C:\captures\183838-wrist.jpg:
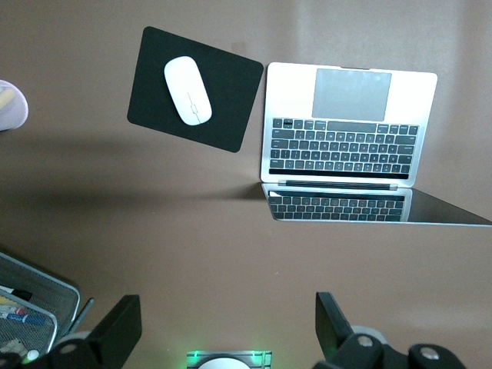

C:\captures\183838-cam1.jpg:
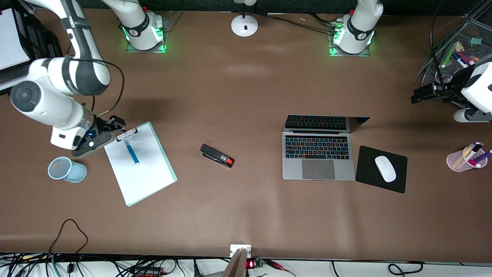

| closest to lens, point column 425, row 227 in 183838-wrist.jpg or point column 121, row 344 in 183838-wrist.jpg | Point column 121, row 344 in 183838-wrist.jpg. |
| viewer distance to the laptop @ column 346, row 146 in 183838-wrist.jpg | 21.7 in. |
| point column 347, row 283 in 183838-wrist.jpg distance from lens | 25.4 in. |
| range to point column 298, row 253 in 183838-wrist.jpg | 24.3 in. |
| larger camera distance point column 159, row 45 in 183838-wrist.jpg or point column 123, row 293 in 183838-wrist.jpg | Point column 123, row 293 in 183838-wrist.jpg. |
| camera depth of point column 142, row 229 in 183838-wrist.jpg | 23.0 in. |
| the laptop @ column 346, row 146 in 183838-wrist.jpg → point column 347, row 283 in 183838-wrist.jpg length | 11.9 in. |
